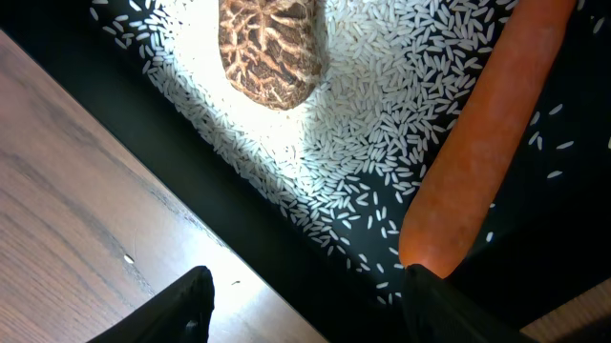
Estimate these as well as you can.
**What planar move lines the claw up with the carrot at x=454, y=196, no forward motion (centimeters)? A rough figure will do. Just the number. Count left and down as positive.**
-6, -1

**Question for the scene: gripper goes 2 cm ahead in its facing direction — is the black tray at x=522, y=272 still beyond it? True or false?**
True

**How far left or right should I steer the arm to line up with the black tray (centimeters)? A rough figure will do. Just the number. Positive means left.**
-10

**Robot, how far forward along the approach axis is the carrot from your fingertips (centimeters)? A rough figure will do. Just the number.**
4

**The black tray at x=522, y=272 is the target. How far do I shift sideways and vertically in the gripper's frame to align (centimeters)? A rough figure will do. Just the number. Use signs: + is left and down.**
-10, 3

